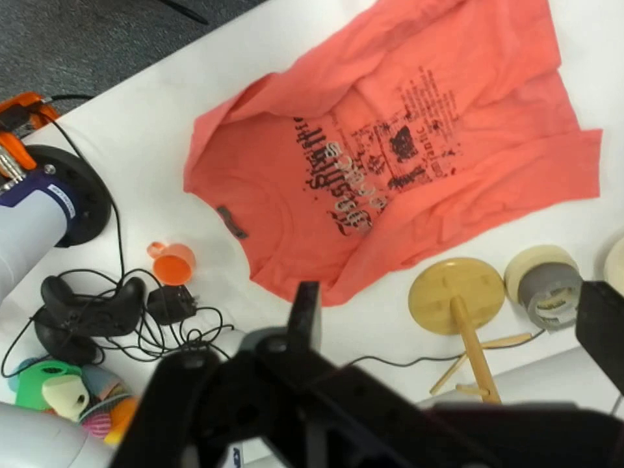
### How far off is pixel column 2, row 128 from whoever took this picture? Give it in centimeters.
66.1 centimeters

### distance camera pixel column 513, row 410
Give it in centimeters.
9.2 centimeters

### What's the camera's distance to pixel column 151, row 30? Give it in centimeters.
133.8 centimeters

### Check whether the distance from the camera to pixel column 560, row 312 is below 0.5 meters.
nope

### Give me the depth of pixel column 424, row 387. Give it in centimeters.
92.1 centimeters

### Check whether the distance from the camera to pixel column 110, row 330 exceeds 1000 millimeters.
nope

